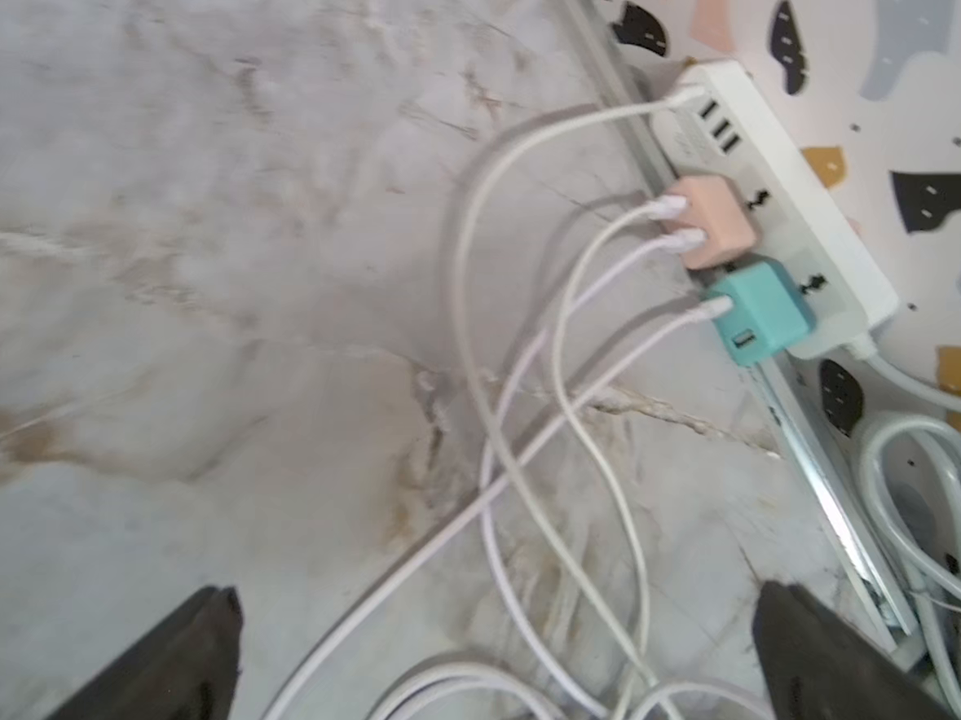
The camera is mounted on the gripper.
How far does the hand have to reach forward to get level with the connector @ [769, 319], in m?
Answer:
about 0.171 m
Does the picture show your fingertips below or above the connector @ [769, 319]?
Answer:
below
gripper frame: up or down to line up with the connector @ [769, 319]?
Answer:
down
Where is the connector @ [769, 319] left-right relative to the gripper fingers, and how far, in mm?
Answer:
125 mm right
